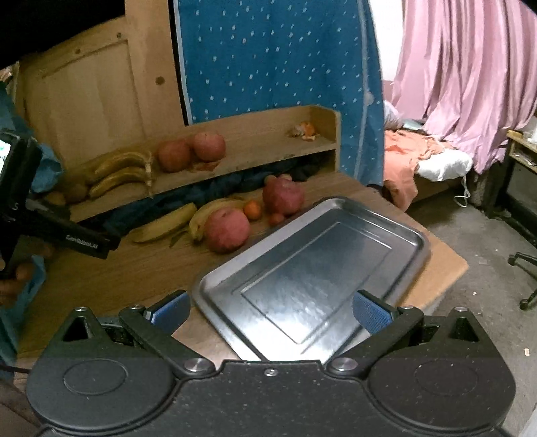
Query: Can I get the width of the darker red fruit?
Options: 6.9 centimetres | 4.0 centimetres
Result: 6.9 centimetres
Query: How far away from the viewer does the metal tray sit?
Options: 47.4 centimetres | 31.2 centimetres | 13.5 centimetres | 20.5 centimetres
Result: 31.2 centimetres
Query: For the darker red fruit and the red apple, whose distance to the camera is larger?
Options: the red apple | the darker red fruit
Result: the darker red fruit
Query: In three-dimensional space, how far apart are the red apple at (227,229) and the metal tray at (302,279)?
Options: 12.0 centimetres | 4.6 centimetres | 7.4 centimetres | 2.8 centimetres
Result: 12.0 centimetres
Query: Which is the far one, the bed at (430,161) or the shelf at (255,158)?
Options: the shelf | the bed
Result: the bed
